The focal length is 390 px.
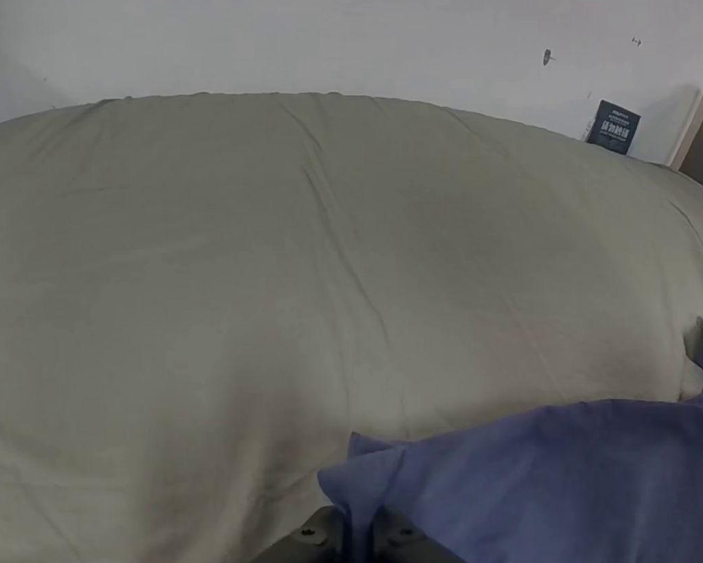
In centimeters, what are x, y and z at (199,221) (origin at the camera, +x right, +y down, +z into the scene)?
(-14.2, -5.9, 34.5)

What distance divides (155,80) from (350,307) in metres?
0.85

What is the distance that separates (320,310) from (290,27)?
775mm

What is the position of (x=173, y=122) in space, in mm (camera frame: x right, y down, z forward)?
(-287, -268, 566)

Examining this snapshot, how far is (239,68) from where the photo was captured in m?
0.80

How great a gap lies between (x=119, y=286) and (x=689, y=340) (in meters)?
0.55

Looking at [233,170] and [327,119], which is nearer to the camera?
[233,170]

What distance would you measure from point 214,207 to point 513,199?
357 millimetres

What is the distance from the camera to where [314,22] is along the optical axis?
0.75 metres

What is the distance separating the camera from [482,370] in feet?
0.82

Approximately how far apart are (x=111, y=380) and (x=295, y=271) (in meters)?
0.16

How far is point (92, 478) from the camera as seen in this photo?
0.16 metres

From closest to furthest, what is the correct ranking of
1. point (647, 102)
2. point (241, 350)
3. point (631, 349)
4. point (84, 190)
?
point (241, 350) < point (631, 349) < point (84, 190) < point (647, 102)

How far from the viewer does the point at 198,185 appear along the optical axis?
39.8 cm

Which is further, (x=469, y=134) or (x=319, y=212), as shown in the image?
(x=469, y=134)

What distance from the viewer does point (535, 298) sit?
317mm

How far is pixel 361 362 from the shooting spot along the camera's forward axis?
0.24 metres

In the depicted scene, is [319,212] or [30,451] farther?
[319,212]

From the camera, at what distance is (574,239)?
415 mm

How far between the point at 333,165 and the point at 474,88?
2.096 ft

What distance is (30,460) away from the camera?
0.16m

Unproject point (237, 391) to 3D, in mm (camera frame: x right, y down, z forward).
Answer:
(-68, 63, 216)

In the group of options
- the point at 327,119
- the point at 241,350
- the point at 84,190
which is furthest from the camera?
the point at 327,119
